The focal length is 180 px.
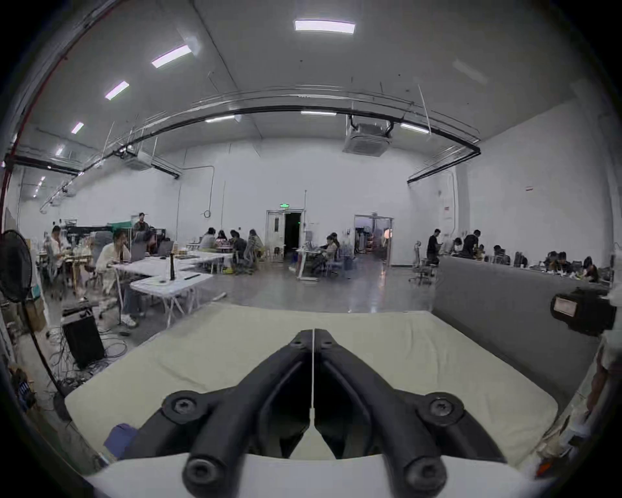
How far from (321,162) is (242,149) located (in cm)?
355.4

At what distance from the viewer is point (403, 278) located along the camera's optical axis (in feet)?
16.72

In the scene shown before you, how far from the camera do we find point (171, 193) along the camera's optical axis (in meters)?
6.96

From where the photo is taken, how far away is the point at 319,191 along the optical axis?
7.10 m

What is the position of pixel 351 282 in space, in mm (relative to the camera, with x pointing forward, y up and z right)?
(4676, -850, 1048)

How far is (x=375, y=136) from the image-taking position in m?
3.33

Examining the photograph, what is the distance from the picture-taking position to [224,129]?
5.90 m

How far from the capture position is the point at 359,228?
731.3 centimetres

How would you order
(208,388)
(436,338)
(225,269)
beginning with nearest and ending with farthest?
1. (208,388)
2. (436,338)
3. (225,269)

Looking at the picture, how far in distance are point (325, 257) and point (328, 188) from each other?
3.36m

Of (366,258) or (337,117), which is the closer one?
(337,117)

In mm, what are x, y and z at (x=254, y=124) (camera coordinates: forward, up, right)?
(5754, 4717, -2153)

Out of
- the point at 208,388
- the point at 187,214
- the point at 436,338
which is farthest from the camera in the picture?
the point at 187,214

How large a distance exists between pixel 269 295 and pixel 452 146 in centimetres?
849.1

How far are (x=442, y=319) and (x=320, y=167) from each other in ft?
23.22

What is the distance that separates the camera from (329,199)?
280.12 inches

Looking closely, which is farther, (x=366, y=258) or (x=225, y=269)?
(x=366, y=258)

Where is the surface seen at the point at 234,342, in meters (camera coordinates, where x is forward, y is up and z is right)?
(0.898, -0.524, -0.431)

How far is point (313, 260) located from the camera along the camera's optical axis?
5126 mm

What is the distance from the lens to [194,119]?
2943mm

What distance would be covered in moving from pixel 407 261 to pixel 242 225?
23.205ft

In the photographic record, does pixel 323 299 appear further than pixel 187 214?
No

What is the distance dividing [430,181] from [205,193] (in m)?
10.18
